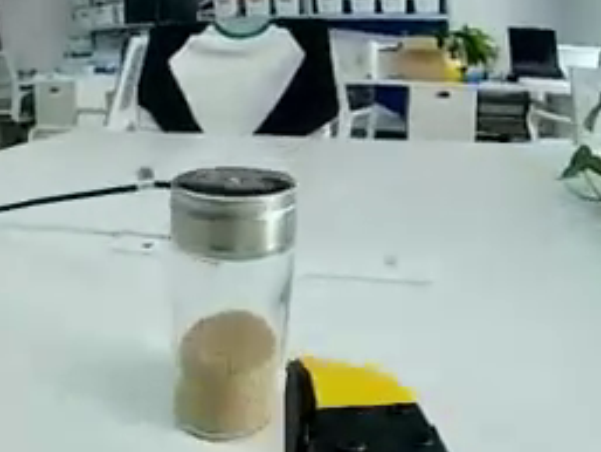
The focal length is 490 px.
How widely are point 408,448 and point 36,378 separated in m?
0.239

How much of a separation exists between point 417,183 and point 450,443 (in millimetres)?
491

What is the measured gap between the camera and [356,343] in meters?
0.315

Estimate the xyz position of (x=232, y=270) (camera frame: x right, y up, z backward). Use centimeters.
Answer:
(-2.6, -1.8, -19.6)

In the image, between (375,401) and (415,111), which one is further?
(415,111)

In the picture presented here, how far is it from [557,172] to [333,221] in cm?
46.1

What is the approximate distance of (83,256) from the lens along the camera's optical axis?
41.2 centimetres

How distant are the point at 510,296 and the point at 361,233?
0.178 meters

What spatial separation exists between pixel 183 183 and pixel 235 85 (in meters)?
0.939

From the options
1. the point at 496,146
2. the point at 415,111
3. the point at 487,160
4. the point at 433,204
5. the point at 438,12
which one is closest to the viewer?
the point at 433,204

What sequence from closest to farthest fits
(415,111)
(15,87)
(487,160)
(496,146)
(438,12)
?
(487,160), (496,146), (415,111), (15,87), (438,12)

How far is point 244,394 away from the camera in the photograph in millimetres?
218

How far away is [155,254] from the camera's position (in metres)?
0.428

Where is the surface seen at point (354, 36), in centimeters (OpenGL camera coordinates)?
(61.1, 182.0, -465.8)

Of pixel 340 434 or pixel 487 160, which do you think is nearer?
pixel 340 434

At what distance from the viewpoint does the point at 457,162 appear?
80.7cm

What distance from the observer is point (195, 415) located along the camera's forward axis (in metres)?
0.219

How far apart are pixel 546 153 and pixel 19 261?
0.908 meters

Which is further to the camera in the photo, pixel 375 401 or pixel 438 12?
pixel 438 12

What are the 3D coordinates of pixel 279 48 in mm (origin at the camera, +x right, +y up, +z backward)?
(-36, 403, -1085)

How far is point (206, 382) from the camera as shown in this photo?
21.3 cm

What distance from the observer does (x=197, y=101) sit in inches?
42.97

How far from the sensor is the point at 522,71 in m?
2.753
